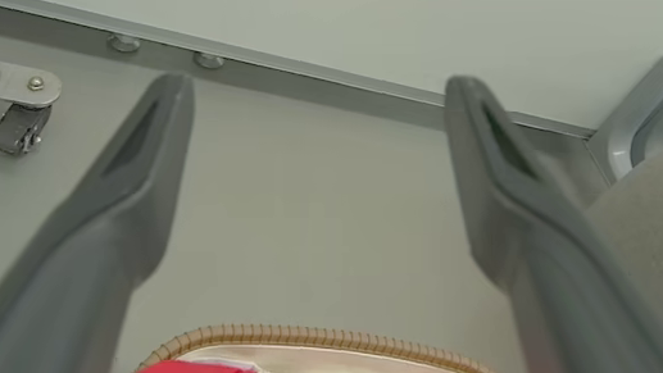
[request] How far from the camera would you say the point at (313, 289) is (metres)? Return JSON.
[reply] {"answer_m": 0.657}
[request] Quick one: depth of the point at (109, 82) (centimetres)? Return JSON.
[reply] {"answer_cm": 71.0}
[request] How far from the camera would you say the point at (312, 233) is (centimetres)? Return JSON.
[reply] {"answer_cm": 69.7}
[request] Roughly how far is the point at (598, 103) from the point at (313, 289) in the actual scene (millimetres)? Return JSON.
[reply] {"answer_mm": 485}
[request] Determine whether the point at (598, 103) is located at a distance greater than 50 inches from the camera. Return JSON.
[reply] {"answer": false}
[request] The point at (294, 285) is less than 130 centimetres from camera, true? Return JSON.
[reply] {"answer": true}
